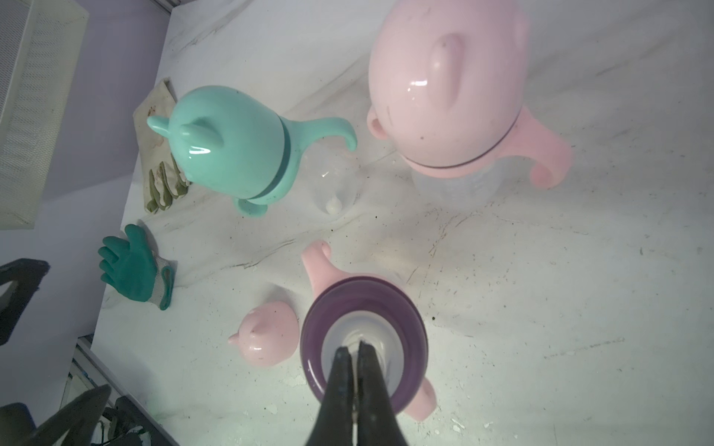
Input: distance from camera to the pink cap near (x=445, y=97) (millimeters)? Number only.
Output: 90
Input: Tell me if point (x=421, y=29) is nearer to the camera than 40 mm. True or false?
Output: False.
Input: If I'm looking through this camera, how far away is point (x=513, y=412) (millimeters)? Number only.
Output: 211
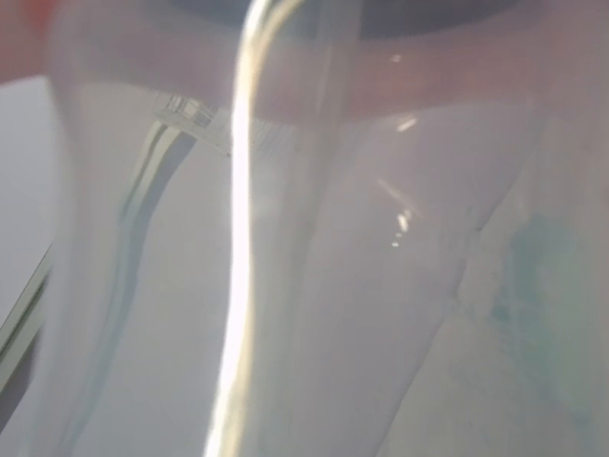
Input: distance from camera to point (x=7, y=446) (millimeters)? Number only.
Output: 570
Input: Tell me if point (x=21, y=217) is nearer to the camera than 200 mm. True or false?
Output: False.
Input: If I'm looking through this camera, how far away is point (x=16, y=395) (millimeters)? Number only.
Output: 554
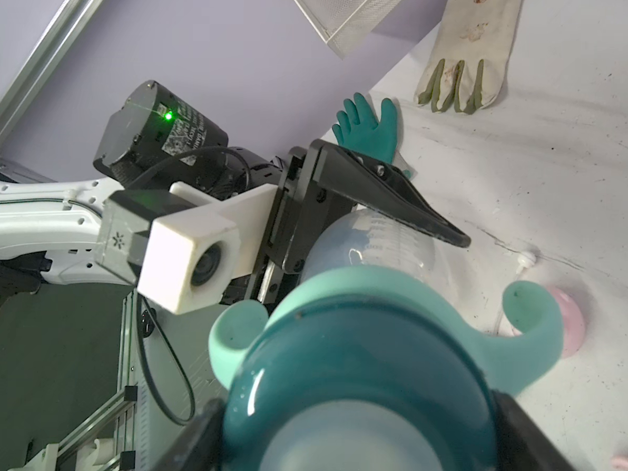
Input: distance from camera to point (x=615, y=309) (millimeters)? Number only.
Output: 320
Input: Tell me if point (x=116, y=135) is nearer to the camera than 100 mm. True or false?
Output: False.
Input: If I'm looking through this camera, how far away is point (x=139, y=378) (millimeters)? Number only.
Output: 847
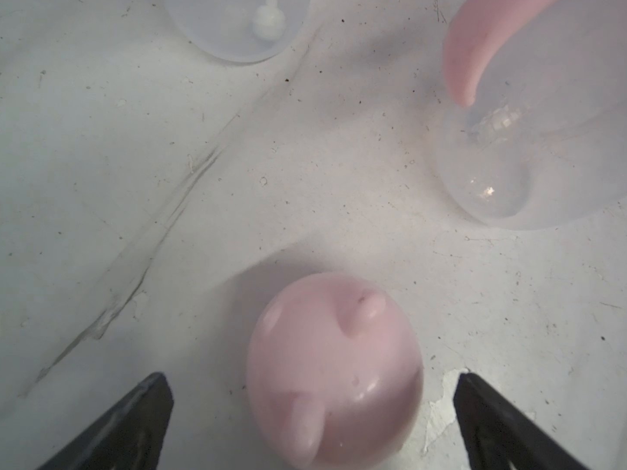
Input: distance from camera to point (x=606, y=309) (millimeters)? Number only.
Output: 155
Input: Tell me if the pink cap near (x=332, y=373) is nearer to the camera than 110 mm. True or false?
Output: True.
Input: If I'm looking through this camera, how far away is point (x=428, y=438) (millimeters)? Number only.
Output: 132
